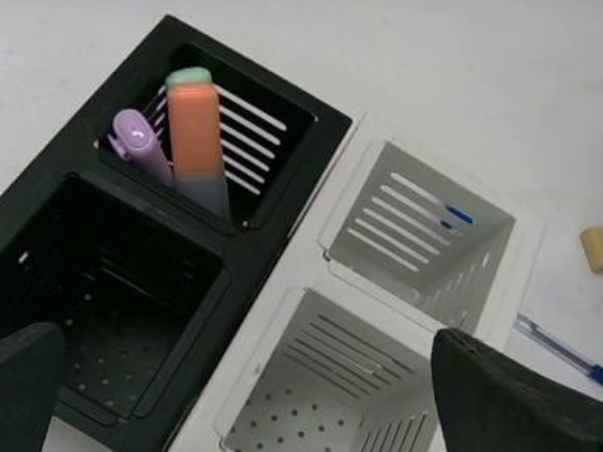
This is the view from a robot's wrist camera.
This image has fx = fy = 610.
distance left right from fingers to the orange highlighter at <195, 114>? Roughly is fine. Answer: 0.03 m left to line up with the orange highlighter at <195, 114>.
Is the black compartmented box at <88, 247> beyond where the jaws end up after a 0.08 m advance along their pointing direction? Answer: yep
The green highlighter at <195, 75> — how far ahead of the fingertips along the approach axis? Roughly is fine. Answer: Estimated 0.17 m.
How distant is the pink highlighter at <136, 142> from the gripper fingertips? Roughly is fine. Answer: About 0.14 m straight-line.
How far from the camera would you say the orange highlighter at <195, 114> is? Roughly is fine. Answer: I'd estimate 0.28 m.
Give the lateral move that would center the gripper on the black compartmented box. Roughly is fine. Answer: Roughly 0.09 m left for the black compartmented box.
